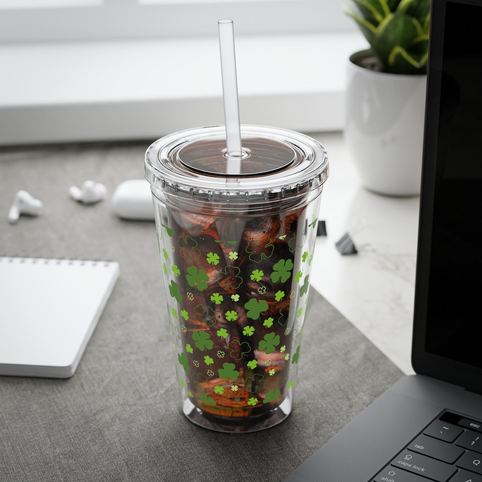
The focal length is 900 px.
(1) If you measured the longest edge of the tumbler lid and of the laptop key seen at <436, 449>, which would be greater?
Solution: the tumbler lid
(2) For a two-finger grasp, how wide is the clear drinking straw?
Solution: ~7 mm
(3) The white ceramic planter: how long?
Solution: ~125 mm
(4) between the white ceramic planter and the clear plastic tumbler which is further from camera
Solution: the white ceramic planter
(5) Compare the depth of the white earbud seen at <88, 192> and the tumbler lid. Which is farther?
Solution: the white earbud
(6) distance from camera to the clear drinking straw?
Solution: ~473 mm
